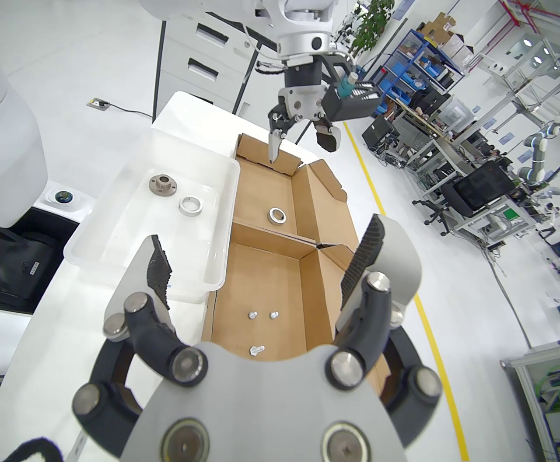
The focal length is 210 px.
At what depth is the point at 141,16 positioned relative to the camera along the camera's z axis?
258.4cm

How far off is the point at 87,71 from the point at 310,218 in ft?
7.076

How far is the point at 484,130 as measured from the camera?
381.1cm

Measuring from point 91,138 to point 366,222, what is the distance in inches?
92.84

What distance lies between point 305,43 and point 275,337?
46.7 cm

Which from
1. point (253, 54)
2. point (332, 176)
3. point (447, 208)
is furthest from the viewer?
point (447, 208)

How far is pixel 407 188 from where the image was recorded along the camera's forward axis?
3.358 m

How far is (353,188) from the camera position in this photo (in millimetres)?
2541

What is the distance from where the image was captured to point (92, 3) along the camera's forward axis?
2302 millimetres

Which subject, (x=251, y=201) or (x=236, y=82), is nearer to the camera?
(x=251, y=201)

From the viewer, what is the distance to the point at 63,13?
1.928m

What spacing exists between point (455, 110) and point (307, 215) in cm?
472.8

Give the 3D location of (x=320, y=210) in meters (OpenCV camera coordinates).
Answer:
(0.141, -0.036, 0.599)

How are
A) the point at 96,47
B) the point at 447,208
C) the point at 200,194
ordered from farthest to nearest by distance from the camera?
the point at 447,208
the point at 96,47
the point at 200,194

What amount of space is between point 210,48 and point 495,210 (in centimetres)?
385.4

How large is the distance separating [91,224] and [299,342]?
39.7 centimetres

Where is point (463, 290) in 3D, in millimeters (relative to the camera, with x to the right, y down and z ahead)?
(2262, 785, 2312)

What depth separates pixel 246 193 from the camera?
0.570m

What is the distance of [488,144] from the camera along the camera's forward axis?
3.725 m

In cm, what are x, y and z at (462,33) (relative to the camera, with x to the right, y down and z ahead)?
(420.3, -412.7, 399.8)

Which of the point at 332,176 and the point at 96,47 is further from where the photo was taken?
the point at 96,47

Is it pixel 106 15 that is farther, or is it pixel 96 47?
pixel 106 15

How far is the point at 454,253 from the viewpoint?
108.49 inches
